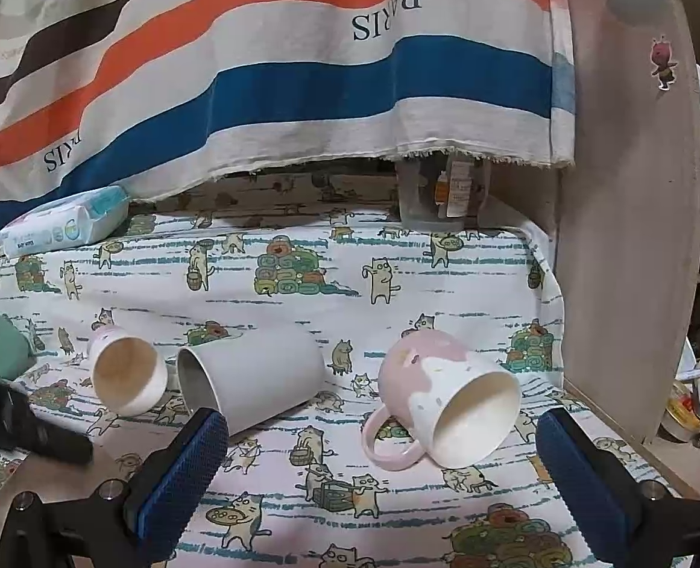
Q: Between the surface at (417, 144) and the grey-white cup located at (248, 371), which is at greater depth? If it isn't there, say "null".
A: The surface at (417, 144) is deeper.
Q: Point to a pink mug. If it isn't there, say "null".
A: (447, 399)
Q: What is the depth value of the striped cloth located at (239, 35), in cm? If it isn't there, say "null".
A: About 30.6 centimeters.
